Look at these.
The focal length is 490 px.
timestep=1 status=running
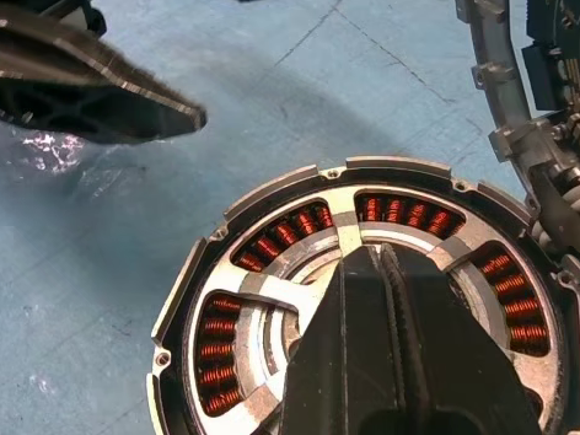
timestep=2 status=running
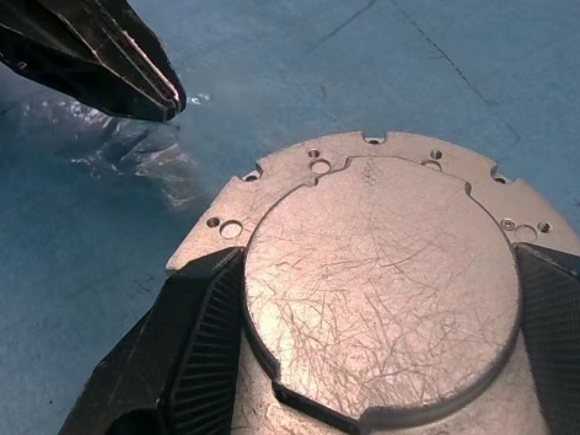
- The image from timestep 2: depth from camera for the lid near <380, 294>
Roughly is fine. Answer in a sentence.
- It's 92 mm away.
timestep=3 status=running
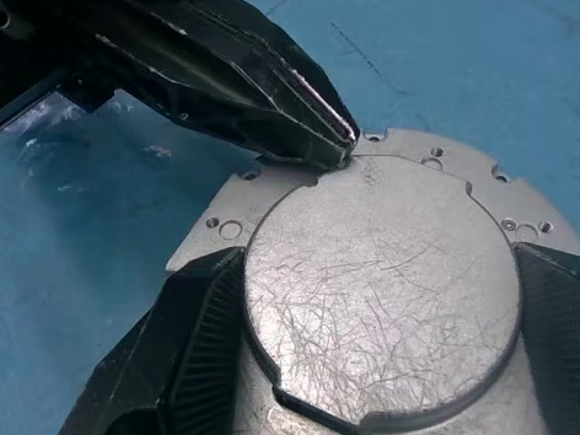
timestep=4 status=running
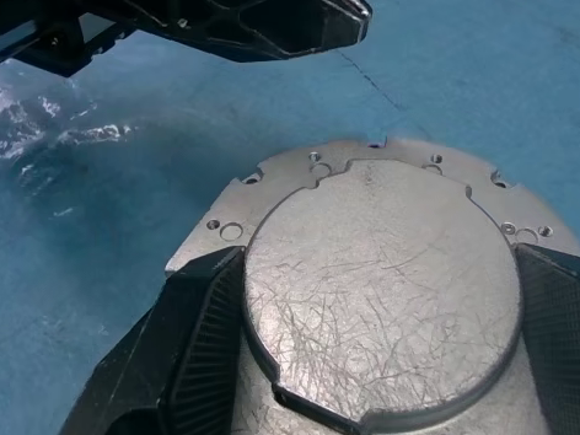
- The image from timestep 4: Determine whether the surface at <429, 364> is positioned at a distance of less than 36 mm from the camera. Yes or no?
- no
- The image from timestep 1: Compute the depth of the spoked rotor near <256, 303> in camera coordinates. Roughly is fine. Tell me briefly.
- 115 mm, roughly.
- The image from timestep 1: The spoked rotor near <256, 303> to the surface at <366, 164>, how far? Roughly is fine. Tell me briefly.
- Close to 43 mm.
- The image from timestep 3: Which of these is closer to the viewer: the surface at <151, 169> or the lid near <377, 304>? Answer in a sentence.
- The lid near <377, 304> is in front.
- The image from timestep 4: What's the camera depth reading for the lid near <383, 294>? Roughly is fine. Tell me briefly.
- Somewhere near 91 mm.
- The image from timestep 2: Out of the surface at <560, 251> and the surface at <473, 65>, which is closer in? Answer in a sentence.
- That's the surface at <560, 251>.
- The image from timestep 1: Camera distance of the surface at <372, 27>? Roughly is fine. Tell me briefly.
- Approximately 264 mm.
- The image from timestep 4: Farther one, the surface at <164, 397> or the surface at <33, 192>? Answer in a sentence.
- The more distant is the surface at <33, 192>.
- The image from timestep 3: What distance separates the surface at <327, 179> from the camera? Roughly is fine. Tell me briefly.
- Maybe 107 mm.
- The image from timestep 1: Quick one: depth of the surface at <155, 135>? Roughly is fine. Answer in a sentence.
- Its depth is about 114 mm.
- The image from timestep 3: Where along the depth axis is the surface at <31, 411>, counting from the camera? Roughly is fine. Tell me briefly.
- 146 mm.
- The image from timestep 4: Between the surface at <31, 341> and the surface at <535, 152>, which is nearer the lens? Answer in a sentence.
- It looks like the surface at <31, 341> is nearer.
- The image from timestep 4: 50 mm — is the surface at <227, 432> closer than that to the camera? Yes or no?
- no
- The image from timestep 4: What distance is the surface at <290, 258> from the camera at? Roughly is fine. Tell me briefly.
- Roughly 98 mm from the viewpoint.
